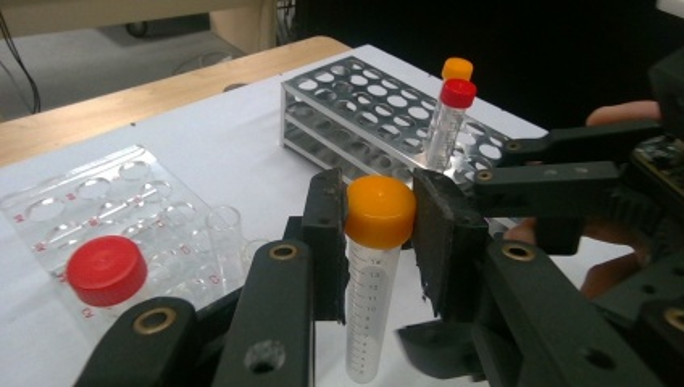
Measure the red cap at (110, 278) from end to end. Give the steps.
Real size: about 2.2 cm
Edges: (91, 240), (121, 300)
Apparent size = sqrt((121 - 91)^2 + (300 - 240)^2) = 67 px
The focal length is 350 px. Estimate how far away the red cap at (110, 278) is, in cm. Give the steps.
Distance from the camera = focal length * real size / apparent size = 350 * 2.2 / 67 = 11.5 cm
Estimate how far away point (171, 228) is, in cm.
19.0
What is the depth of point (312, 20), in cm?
142.0
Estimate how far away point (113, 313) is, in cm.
11.6
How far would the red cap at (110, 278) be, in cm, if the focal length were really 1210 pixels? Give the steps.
Distance from the camera = focal length * real size / apparent size = 1210 * 2.2 / 67 = 39.7 cm
